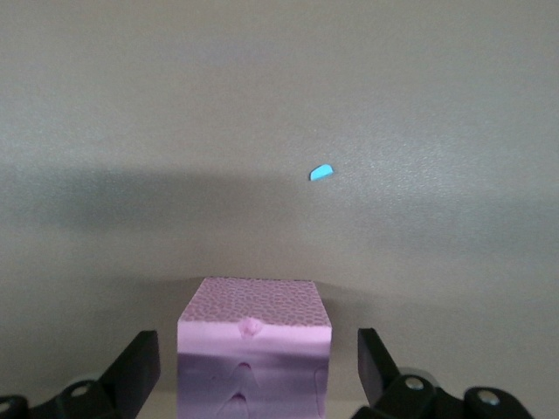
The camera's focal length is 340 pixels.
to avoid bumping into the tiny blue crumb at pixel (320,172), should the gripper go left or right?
left

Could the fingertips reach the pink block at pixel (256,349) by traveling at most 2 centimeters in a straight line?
no

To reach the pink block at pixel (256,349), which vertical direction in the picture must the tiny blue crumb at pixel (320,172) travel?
down

